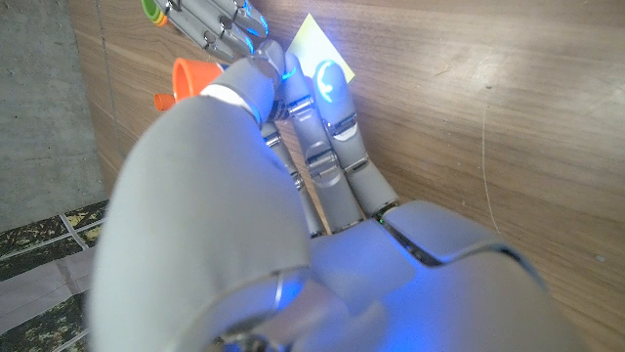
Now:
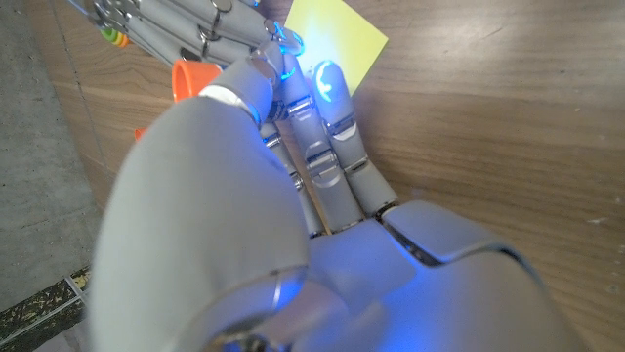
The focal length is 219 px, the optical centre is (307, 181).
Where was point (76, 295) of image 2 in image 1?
[68, 232]
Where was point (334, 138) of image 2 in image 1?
moved
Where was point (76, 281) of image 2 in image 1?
[70, 219]
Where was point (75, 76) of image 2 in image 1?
[101, 32]
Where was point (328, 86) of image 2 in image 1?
moved
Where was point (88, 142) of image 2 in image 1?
[101, 93]
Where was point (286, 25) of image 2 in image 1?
[290, 46]
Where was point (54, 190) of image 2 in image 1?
[60, 131]
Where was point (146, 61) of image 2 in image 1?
[174, 38]
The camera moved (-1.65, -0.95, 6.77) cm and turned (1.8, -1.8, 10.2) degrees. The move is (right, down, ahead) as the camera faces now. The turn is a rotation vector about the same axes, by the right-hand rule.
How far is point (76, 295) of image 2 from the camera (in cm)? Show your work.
In image 1: (68, 232)
Lens distortion: small, but non-square pixels can throw off triangulation
Estimated depth: about 65.5 cm
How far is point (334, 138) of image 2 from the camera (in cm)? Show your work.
In image 1: it moved, so can't triangulate
Estimated depth: about 11.6 cm
